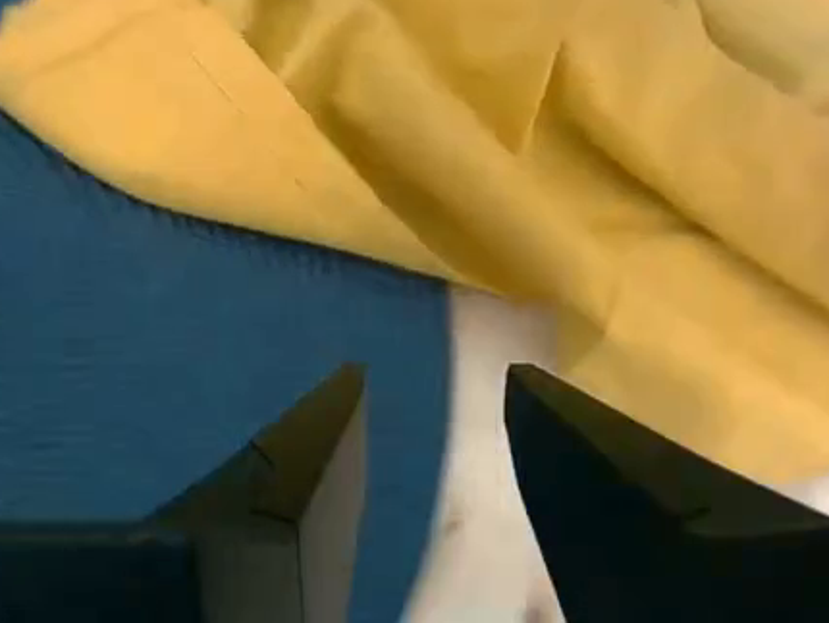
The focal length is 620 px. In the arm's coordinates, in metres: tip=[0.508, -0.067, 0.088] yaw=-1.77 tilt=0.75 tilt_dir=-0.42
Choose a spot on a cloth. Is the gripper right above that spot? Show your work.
Cloth: at (35, 342)
Spot straight below the gripper: (356, 439)
Error right in the picture ≈ -0.094 m
Error up in the picture ≈ 0.025 m
Picture right, in the arm's axes = (cos(yaw), sin(yaw)) = (cos(-1.77), sin(-1.77)) = (-0.198, -0.980)
Picture up, in the arm's axes = (-sin(yaw), cos(yaw)) = (0.980, -0.198)
Move = error right × picture right + error up × picture up = -0.094 × (-0.198, -0.980) + 0.025 × (0.980, -0.198) = (0.043, 0.087) m
Target = tip + move = (0.508, -0.067) + (0.043, 0.087) = (0.551, 0.020) m
Length of the move = √(0.043² + 0.087²) = 0.097 m
Lined up (within 0.02 m)? 0.097 ≥ 0.02, so no
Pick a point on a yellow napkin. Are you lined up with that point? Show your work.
Yellow napkin: at (600, 120)
Spot straight below the gripper: (356, 439)
Error right in the picture ≈ 0.080 m
Error up in the picture ≈ 0.108 m
Picture right, in the arm's axes = (cos(yaw), sin(yaw)) = (cos(-1.77), sin(-1.77)) = (-0.198, -0.980)
Picture up, in the arm's axes = (-sin(yaw), cos(yaw)) = (0.980, -0.198)
Move = error right × picture right + error up × picture up = 0.080 × (-0.198, -0.980) + 0.108 × (0.980, -0.198) = (0.090, -0.100) m
Target = tip + move = (0.508, -0.067) + (0.090, -0.100) = (0.598, -0.167) m
Length of the move = √(0.090² + (-0.100)²) = 0.135 m
Lined up (within 0.02 m)? 0.135 ≥ 0.02, so no
